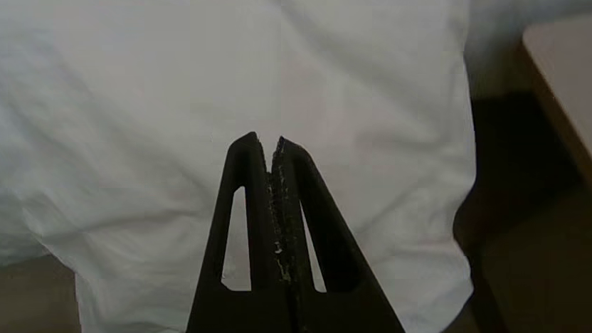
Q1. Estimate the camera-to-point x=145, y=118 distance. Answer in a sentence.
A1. The distance from the camera to point x=145, y=118 is 11.9 in.

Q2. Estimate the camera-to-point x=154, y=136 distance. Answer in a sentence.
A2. The distance from the camera to point x=154, y=136 is 12.0 in.

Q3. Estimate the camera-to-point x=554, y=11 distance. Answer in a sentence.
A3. The distance from the camera to point x=554, y=11 is 18.0 in.

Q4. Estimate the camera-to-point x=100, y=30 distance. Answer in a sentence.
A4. The distance from the camera to point x=100, y=30 is 11.1 in.

